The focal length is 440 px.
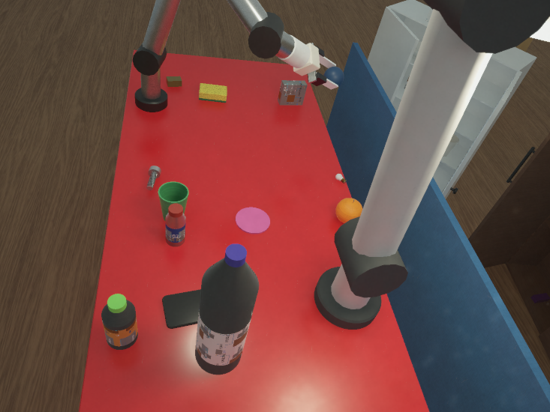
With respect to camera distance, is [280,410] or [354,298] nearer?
[280,410]

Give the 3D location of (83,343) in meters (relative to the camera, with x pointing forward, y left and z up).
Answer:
(1.487, 0.653, -0.470)

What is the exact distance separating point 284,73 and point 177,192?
0.80 metres

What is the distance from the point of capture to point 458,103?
55.3 centimetres

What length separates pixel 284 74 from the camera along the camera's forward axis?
1617 millimetres

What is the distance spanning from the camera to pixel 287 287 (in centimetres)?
96.1

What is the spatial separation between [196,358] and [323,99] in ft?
7.69

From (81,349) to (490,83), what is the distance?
1940 mm

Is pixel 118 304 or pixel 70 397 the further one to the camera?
pixel 70 397

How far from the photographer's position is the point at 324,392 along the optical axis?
810 millimetres

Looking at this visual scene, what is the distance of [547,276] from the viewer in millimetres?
2044

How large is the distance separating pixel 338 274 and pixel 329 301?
62 mm

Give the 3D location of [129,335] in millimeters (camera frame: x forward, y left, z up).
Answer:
(779, 260, -233)

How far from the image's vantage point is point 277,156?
4.185 feet

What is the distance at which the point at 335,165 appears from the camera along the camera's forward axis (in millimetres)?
1294

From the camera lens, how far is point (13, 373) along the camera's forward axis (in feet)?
4.53

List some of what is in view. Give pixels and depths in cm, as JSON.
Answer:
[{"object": "bottle", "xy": [119, 322], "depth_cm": 74.0}, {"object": "box", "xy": [292, 93], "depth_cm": 144.3}, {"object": "cup", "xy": [172, 195], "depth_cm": 103.0}]
